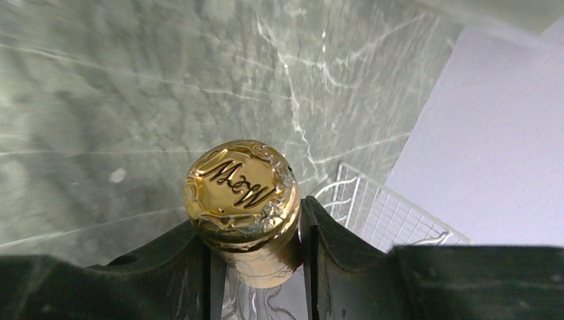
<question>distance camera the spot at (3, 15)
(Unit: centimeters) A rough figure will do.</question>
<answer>Roughly 9 centimeters.</answer>
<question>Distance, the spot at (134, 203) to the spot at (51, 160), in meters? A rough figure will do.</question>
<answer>They're about 0.05 meters apart.</answer>
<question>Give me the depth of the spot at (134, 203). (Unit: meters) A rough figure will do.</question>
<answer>About 0.16 meters.</answer>
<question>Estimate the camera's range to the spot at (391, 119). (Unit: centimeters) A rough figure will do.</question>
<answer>The camera is 42 centimeters from the spot at (391, 119).</answer>
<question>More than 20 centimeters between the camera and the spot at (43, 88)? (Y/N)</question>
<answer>N.</answer>
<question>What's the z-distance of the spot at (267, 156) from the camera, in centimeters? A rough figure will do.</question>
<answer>Roughly 10 centimeters from the viewpoint.</answer>
